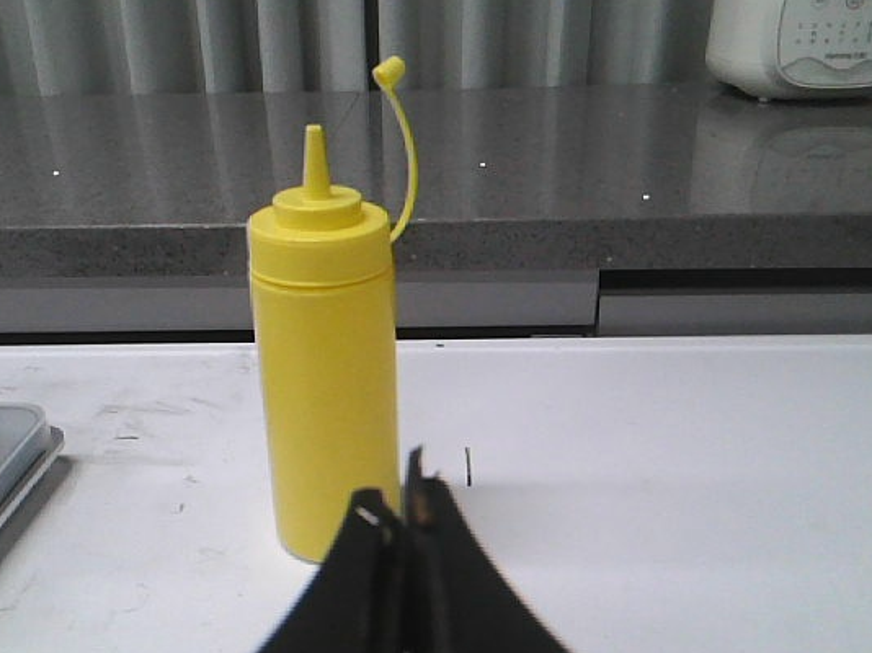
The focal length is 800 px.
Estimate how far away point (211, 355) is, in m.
0.59
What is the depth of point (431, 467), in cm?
45.5
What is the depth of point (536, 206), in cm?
59.3
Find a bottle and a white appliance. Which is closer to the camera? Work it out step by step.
Bottle: pixel (324, 371), depth ≈ 33.8 cm
White appliance: pixel (817, 22), depth ≈ 82.1 cm
Compare the depths: 33.8 < 82.1
Answer: bottle
